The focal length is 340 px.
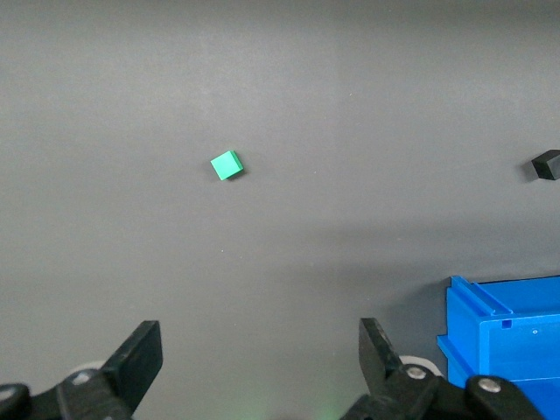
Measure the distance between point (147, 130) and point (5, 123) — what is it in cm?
24.3

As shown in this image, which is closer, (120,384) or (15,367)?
(120,384)

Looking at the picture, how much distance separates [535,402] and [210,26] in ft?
2.783

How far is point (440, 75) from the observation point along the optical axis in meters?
0.534

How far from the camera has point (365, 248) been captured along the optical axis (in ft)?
1.943

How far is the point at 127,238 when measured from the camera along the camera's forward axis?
60.3 cm

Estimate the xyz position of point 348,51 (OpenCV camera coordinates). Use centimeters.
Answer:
(10.4, -25.6, 53.2)

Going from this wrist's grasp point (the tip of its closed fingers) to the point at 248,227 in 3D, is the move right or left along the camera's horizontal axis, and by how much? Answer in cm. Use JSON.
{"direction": "left", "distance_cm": 4.9}

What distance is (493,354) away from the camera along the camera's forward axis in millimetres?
624

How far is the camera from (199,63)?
0.542 meters

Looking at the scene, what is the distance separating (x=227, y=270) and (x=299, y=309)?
14.8cm

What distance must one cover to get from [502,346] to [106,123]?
2.649 ft

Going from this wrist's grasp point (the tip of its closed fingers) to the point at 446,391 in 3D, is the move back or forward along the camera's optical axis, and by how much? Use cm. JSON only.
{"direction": "back", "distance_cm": 6.1}

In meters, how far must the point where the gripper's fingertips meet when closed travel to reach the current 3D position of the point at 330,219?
0.434

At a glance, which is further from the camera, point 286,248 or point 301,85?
point 286,248

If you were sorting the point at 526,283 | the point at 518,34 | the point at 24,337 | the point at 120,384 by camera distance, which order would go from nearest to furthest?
the point at 120,384
the point at 518,34
the point at 526,283
the point at 24,337

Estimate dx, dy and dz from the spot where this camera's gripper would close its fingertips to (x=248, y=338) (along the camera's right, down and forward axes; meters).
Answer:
(-0.055, 0.170, 0.469)

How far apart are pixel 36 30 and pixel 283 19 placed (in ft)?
1.302

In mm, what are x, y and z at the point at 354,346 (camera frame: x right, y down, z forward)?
(134, 248, 629)

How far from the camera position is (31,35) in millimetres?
542

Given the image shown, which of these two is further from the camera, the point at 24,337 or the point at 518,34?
the point at 24,337

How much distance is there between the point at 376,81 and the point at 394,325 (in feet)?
1.400

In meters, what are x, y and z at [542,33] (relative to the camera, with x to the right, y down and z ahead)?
(0.398, -0.276, 0.518)

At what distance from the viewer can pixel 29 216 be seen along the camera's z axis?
1.970 feet

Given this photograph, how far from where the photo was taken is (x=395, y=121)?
21.65 inches

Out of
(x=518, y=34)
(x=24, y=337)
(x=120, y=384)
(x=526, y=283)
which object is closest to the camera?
(x=120, y=384)

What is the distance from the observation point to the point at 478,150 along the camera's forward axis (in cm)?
55.5
